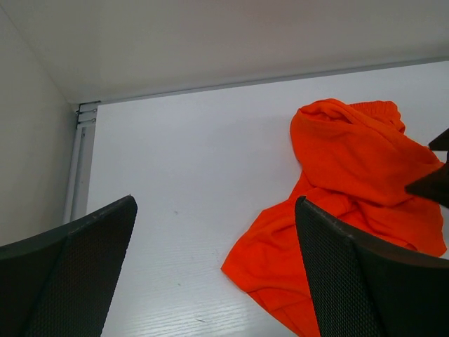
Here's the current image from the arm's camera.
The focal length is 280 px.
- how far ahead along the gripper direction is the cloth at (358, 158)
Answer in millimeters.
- About 217 mm along the axis.
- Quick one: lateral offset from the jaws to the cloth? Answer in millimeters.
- I'd say 220 mm right.
